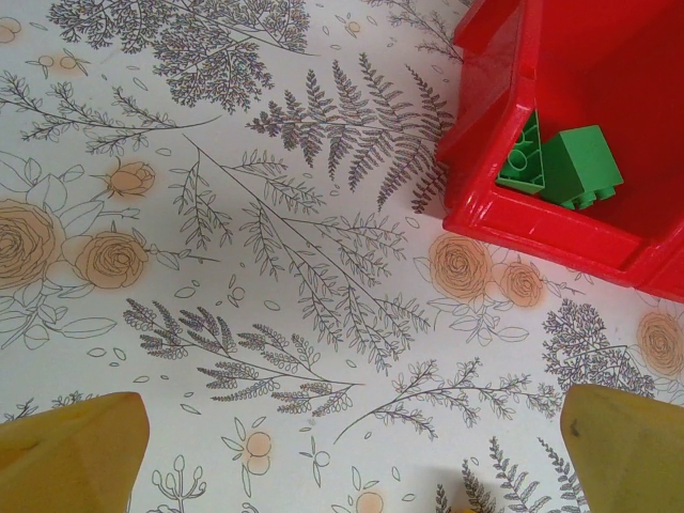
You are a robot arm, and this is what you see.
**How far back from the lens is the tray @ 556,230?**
210 mm

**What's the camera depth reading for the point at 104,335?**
176 mm

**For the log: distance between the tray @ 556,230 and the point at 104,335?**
218 mm

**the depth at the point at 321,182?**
224 mm

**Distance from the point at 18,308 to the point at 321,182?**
146 mm

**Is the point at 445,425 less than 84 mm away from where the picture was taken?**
No

